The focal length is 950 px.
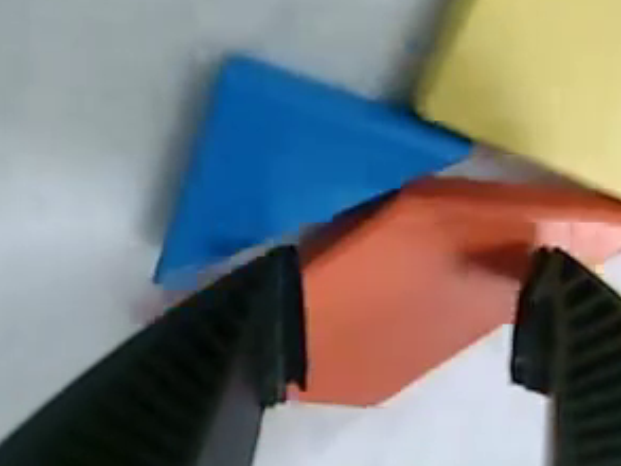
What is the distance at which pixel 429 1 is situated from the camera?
0.398ft

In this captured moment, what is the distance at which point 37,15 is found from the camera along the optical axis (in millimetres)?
125

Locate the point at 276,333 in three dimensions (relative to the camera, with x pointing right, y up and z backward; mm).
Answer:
(-4, -12, -119)

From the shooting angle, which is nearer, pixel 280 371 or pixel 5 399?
pixel 280 371

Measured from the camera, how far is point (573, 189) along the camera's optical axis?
0.419ft

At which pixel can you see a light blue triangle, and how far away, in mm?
(278, 168), 124 mm

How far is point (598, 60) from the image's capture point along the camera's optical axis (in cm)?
11.7

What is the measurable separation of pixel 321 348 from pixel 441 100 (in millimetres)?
39

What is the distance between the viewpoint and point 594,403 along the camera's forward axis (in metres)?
0.097

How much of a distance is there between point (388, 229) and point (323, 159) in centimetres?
1.3

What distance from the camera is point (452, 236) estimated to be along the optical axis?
0.413 ft

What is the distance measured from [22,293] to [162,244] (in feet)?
0.074

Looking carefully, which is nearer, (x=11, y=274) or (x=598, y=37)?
(x=598, y=37)

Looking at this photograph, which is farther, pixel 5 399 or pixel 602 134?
pixel 5 399

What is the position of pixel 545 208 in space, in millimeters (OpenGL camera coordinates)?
(31, 3, -124)

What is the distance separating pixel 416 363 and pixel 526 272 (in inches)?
0.83

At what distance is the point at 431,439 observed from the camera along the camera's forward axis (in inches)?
5.97

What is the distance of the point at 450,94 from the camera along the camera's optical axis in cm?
11.9
